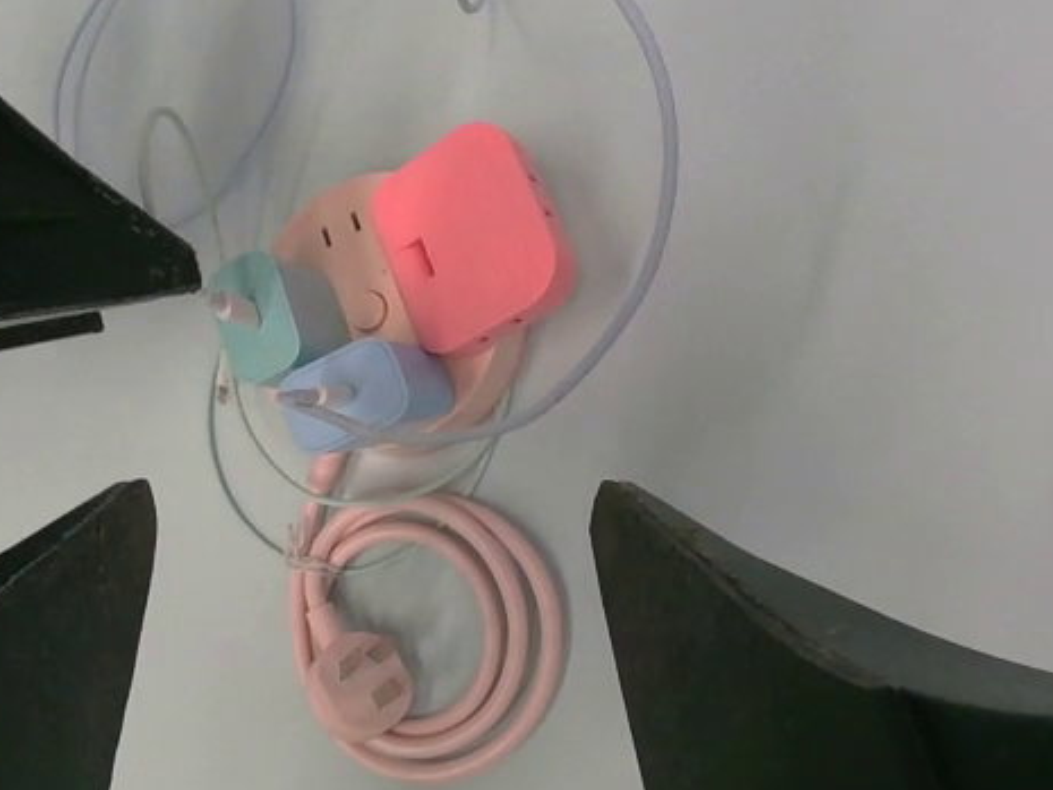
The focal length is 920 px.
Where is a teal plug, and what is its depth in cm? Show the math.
Location: (281, 320)
Endpoints: (222, 334), (331, 290)
Size in pixels = sqrt((331 - 222)**2 + (334 - 290)**2) = 118 px
Real size ~ 4.1 cm
Depth = focal length * real size / size in pixels = 920 * 4.1 / 118 = 32.0 cm
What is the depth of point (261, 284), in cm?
30.1
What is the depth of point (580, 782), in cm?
31.6
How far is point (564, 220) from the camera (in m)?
0.354
